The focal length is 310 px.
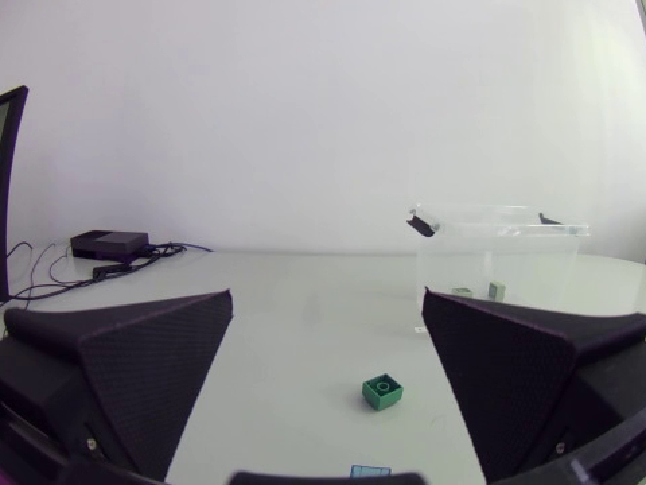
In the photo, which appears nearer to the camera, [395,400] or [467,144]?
[395,400]

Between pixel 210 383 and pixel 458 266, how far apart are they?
14.01 inches

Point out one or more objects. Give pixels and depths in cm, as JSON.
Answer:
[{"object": "container", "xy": [501, 263], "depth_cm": 38.8}, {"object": "green brick", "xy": [382, 392], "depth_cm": 29.0}]

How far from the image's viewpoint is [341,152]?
0.756 m

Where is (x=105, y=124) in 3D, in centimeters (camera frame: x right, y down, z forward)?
(-69.5, -35.8, 73.6)

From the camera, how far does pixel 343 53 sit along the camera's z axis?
681 millimetres

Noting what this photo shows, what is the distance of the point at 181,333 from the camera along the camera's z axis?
0.071 m

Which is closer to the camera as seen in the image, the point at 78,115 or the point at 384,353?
the point at 384,353

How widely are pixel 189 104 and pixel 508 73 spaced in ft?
3.040

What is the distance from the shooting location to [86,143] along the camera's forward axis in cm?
75.1

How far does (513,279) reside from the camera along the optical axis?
40.5 centimetres

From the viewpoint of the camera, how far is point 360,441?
0.805 feet

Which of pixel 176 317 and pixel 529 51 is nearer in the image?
pixel 176 317

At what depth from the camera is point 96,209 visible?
81.2cm

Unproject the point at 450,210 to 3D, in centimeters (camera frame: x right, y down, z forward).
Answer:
(23.1, -5.5, 52.0)

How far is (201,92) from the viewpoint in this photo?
71.4 cm

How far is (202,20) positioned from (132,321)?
927 millimetres

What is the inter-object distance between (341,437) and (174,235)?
76.3 cm
